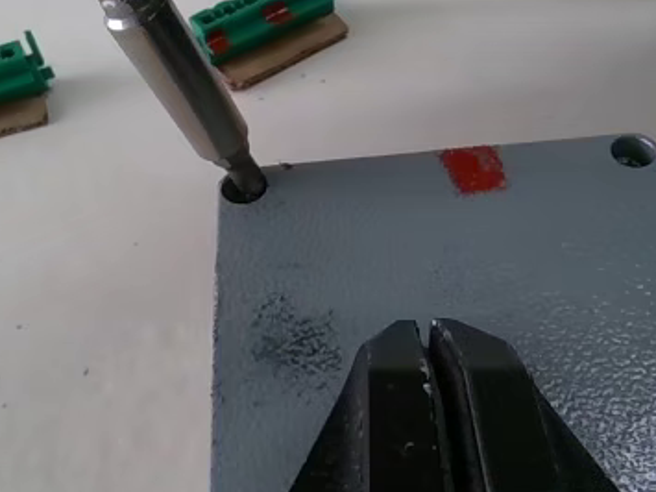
The camera is separated from the grey lid near (x=577, y=309) by 10.6cm.
The camera is separated from the spot at (x=546, y=391) by 9.8cm.
Looking through the camera, the spot at (x=254, y=58) is about 22.4cm away.
A string stretched from the spot at (x=98, y=187) to the grey lid near (x=577, y=309) would measure 14.1cm.
Along the camera's viewing axis, the spot at (x=328, y=315) is 10.6cm out.
From where the picture was taken, the spot at (x=438, y=446) is about 7.2cm away.
Depth-wise, of the spot at (x=564, y=396) and the spot at (x=98, y=187), the nearer is the spot at (x=564, y=396).
